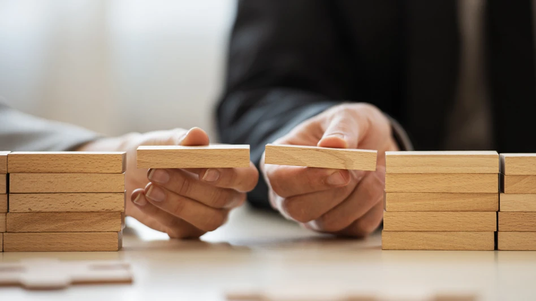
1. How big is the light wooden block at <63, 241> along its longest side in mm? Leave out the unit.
75
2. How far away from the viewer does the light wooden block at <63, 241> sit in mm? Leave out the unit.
492
